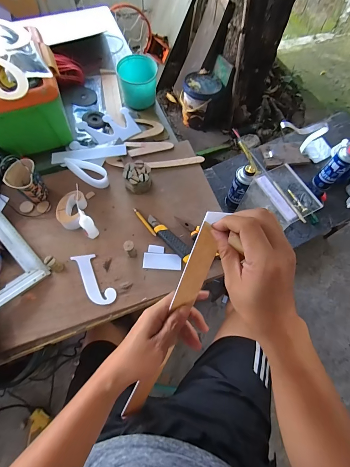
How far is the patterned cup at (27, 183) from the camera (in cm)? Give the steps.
Edge pixels: (5, 171), (47, 198)
Physical size across the view ≈ 12.6 cm
Apparent size = √((47 − 5)² + (198 − 171)²) = 50 px
Focal length ≈ 260 px
Distance = focal length × physical size ÷ apparent size = 260 × 12.6 ÷ 50 = 65.5 cm
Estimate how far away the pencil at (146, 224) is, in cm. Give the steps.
Edge pixels: (134, 208), (156, 236)
Physical size across the view ≈ 9.2 cm
Apparent size = √((156 − 134)² + (236 − 208)²) = 36 px
Distance = focal length × physical size ÷ apparent size = 260 × 9.2 ÷ 36 = 66.4 cm
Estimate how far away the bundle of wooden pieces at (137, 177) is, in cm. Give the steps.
Edge pixels: (137, 161), (137, 194)
Physical size across the view ≈ 8.8 cm
Apparent size = 194 − 161 = 33 px
Distance = focal length × physical size ÷ apparent size = 260 × 8.8 ÷ 33 = 69.3 cm
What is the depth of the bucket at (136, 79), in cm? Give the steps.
Edge pixels: (136, 54), (136, 110)
Physical size across the view ≈ 18.2 cm
Apparent size = 110 − 54 = 56 px
Distance = focal length × physical size ÷ apparent size = 260 × 18.2 ÷ 56 = 84.5 cm
